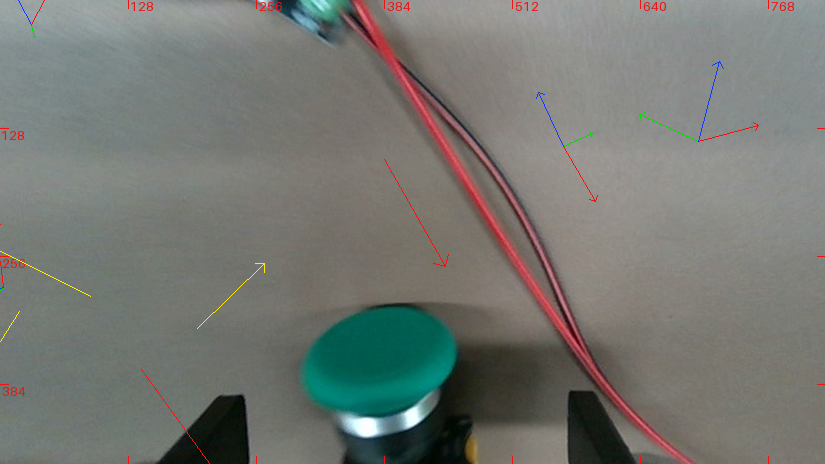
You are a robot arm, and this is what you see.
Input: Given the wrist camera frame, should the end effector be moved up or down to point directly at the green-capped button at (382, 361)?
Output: Up
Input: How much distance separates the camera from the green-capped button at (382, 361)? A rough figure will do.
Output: 14 centimeters
